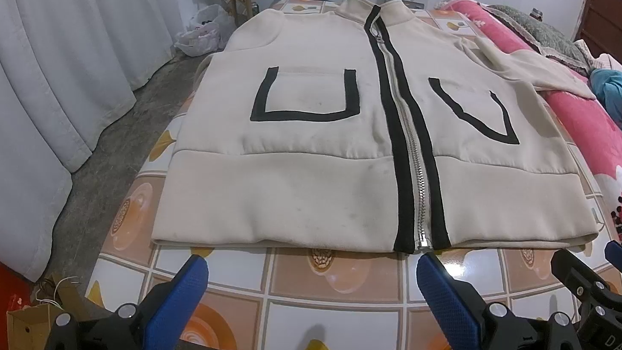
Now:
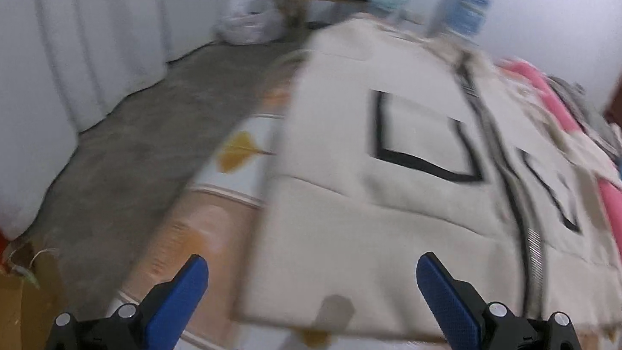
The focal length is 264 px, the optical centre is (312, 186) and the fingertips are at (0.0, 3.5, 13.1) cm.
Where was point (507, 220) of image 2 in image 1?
[384, 141]
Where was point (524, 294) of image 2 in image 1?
[406, 206]
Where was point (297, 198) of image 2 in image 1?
[182, 163]
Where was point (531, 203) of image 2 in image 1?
[423, 123]
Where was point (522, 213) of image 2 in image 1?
[406, 133]
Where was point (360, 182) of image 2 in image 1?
[237, 141]
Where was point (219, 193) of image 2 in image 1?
[147, 175]
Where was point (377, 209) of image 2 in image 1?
[245, 157]
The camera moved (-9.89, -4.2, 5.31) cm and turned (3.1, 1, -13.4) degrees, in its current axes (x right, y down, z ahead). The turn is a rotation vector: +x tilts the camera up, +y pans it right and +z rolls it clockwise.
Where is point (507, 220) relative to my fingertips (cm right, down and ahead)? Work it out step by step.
In image 1: (384, 141)
Lens distortion: too large to triangulate
Depth ≈ 18.0 cm
Right of the camera ≈ 16.8 cm
Down from the camera ≈ 3.0 cm
Offset = (right, down, depth) - fingertips = (16.8, 3.0, 18.0) - (0.0, 3.5, 13.1) = (16.8, -0.5, 4.9) cm
Between the fingers? no
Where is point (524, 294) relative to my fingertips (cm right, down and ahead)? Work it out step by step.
In image 1: (406, 206)
Lens distortion: too large to triangulate
Depth ≈ 13.7 cm
Right of the camera ≈ 15.9 cm
Down from the camera ≈ 8.1 cm
Offset = (right, down, depth) - fingertips = (15.9, 8.1, 13.7) - (0.0, 3.5, 13.1) = (15.9, 4.6, 0.6) cm
Between the fingers? no
